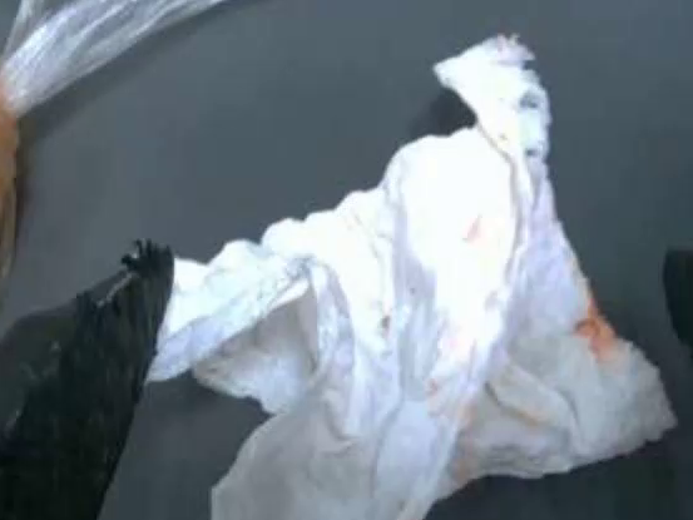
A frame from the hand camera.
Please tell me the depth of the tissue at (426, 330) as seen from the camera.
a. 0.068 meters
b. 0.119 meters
b
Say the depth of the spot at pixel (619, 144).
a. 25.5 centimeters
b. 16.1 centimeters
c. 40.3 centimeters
b
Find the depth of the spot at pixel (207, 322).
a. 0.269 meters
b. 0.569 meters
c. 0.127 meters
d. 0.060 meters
c
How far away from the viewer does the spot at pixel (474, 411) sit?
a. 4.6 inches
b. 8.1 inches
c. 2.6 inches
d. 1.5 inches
a
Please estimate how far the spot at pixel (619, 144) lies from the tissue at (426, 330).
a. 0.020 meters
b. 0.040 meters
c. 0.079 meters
c
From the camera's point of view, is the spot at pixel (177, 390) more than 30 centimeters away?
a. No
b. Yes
a
